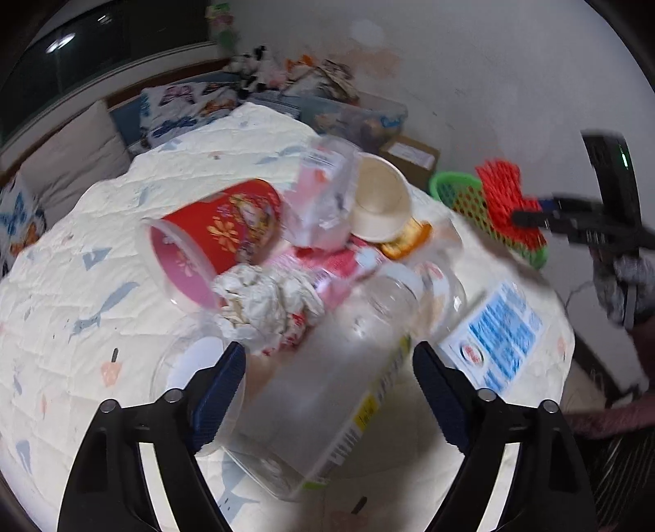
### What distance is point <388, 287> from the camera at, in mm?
171 millimetres.

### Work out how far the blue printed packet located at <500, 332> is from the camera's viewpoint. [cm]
14.8 centimetres.

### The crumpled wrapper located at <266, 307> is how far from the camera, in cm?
11.8 centimetres.

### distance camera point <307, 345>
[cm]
14.3 centimetres.

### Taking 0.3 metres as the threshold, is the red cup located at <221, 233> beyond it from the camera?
No.

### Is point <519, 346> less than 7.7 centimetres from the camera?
No.

